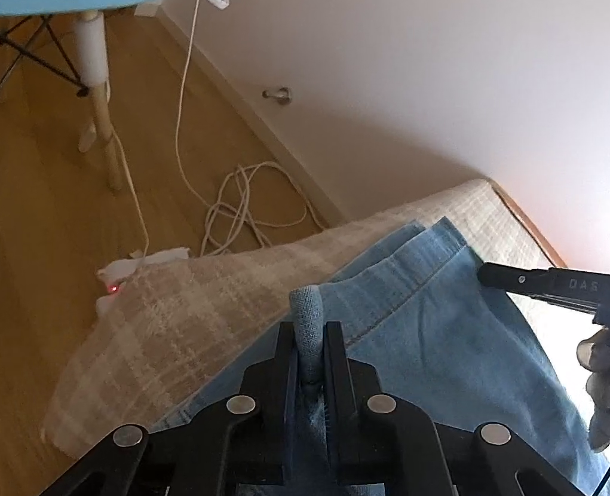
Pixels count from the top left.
Q1. The jeans near 412,318 — depth (meters)?
A1. 0.184 m or so.

Q2. Depth check: is the spot at 172,332 in front of the spot at 487,162 from the camera's point of view?
A2. yep

Q3. From where the camera sits, does the spot at 245,358 lie nearer than the spot at 497,152?
A3. yep

Q4. For my depth test, please say which of the spot at 406,435 and the spot at 245,312 is the farther object.
A4. I'd go with the spot at 245,312.

Q5. What is the direct line distance between the spot at 245,358 and the jeans near 412,318 (meters)?
A5. About 0.096 m.

